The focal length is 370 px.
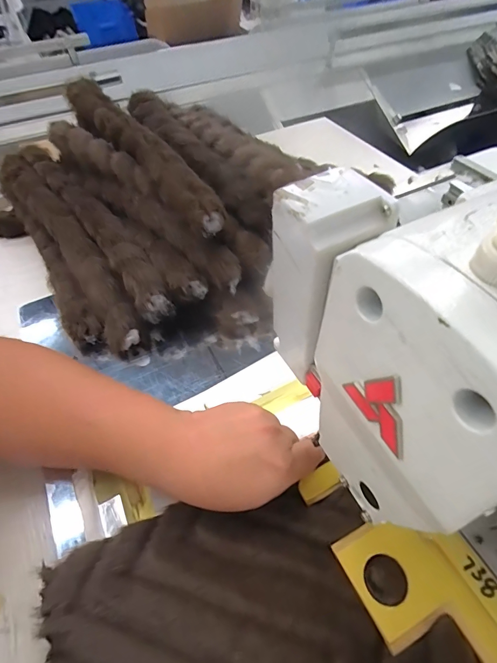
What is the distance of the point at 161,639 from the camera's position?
25.7cm

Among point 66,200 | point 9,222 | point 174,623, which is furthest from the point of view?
point 9,222

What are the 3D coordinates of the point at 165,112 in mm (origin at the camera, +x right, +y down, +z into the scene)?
(-125, -332, 560)

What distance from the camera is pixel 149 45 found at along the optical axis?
60.34 inches

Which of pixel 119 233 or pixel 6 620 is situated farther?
pixel 119 233

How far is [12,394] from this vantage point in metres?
0.322

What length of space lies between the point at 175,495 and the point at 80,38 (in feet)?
5.051

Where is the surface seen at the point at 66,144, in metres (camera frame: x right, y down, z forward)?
(-0.268, -0.275, 0.542)

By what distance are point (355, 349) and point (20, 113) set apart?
112.5 centimetres

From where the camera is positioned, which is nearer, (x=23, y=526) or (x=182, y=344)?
(x=23, y=526)

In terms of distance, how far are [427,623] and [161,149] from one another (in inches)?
20.67

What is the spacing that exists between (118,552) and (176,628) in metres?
0.069

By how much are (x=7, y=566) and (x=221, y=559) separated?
0.631 feet

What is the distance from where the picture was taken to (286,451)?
28.4cm

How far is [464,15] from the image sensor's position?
4.471 feet

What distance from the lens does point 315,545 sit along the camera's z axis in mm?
289

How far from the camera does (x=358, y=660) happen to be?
245 millimetres

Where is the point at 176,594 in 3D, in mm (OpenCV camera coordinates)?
(-53, 195, 274)

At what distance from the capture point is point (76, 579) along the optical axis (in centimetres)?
28.1

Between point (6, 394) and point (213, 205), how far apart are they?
0.266 meters

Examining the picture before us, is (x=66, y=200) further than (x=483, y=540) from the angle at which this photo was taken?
Yes

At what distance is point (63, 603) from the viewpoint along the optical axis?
0.889 ft

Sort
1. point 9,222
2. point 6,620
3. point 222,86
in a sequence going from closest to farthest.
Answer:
1. point 6,620
2. point 9,222
3. point 222,86
